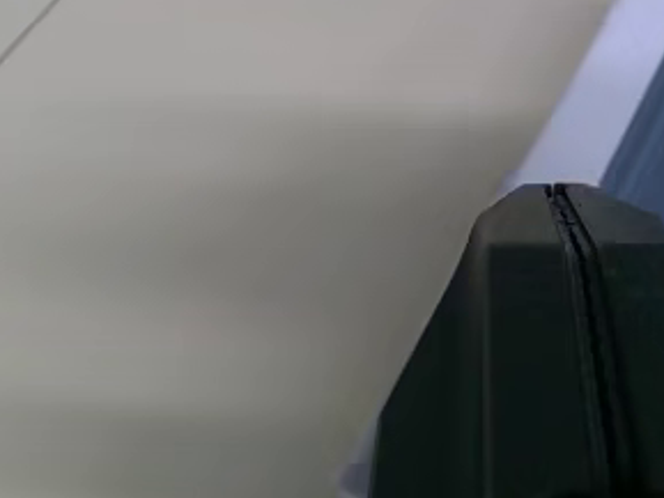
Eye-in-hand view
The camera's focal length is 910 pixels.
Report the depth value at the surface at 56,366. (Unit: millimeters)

approximately 145 millimeters

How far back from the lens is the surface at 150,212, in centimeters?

approximately 15.4 centimeters

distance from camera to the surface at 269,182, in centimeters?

approximately 15.1 centimeters

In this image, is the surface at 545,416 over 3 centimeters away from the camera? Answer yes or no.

yes

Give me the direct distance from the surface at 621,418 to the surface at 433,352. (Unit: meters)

approximately 0.017 meters

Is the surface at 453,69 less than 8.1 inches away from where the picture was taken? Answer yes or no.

yes

